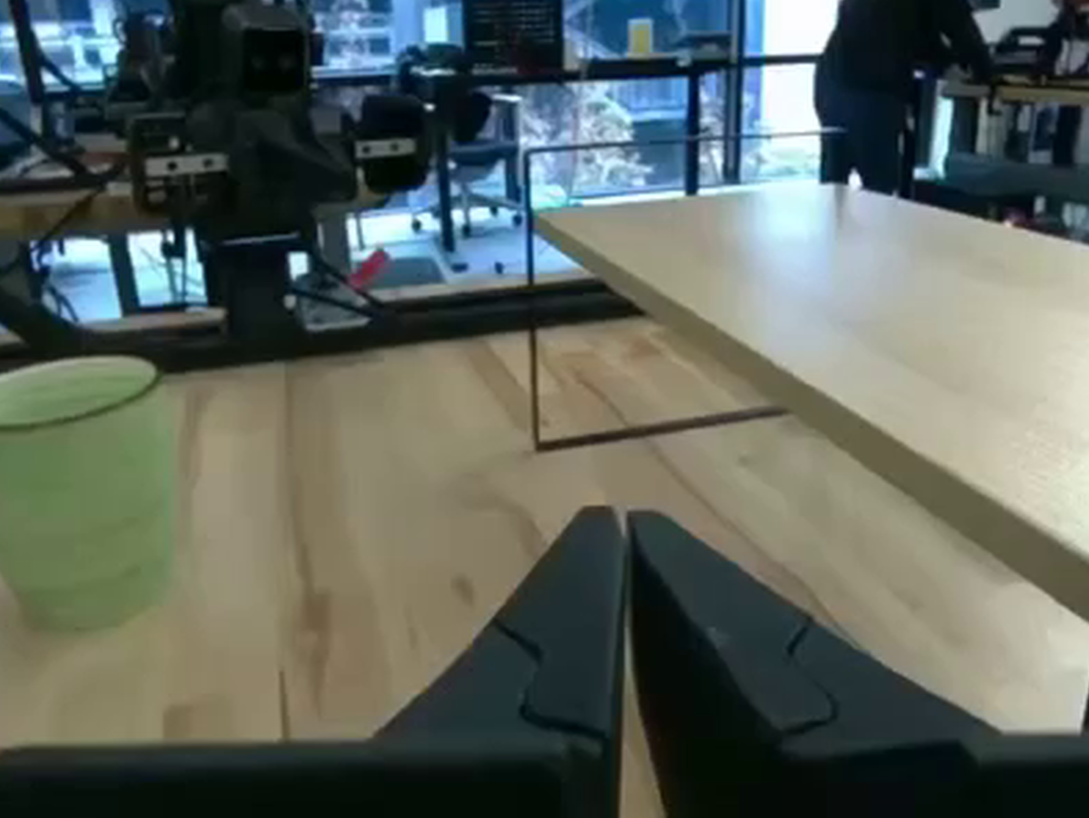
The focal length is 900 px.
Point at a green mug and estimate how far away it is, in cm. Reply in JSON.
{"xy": [59, 426], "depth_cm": 35.0}
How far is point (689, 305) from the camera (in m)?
0.318
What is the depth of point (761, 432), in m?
0.572
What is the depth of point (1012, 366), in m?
0.253
